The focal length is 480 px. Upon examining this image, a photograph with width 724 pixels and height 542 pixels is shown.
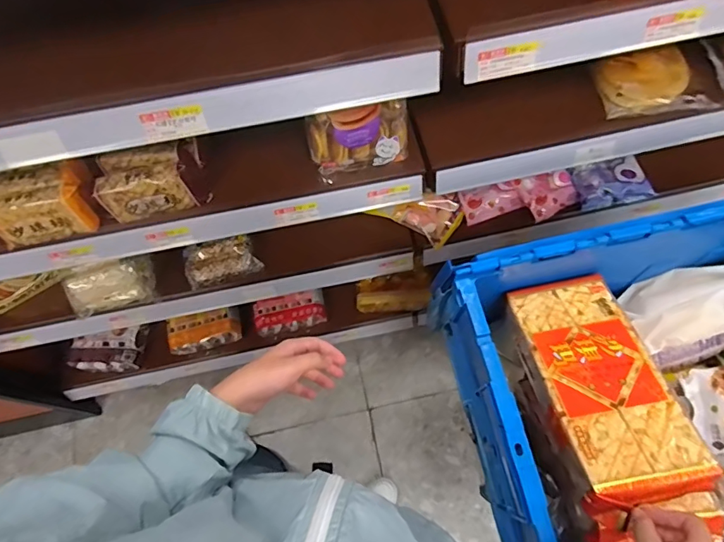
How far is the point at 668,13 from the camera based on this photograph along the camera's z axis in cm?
52.1

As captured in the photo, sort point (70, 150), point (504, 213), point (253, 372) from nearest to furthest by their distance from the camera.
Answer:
point (253, 372) < point (70, 150) < point (504, 213)

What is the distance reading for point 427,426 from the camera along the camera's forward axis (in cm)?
133.5

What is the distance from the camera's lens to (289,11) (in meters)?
0.565

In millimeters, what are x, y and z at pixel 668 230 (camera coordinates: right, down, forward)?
(351, -47, 549)

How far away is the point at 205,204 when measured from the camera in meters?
0.713

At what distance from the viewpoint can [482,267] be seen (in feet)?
1.773

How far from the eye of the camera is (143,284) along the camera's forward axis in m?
0.914

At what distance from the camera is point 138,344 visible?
1.206 metres

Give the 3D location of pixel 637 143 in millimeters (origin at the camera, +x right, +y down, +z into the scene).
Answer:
(432, -201, 754)

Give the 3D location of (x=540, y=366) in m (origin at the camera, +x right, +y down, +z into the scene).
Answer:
(0.202, 0.108, 0.538)

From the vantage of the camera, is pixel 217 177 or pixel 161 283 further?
pixel 161 283

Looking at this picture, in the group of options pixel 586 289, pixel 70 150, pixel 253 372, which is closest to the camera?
pixel 253 372

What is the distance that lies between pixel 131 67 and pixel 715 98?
0.825m

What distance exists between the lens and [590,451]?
1.549 ft

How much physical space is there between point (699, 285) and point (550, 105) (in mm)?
345

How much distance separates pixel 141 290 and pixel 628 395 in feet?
2.704

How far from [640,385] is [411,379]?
90.4cm

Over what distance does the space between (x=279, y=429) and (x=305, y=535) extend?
1046 mm

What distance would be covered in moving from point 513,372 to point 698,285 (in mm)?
281

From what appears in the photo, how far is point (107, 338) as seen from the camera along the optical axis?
1.196 metres

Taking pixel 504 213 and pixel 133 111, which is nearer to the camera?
pixel 133 111

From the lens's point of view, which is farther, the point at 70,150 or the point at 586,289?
the point at 586,289
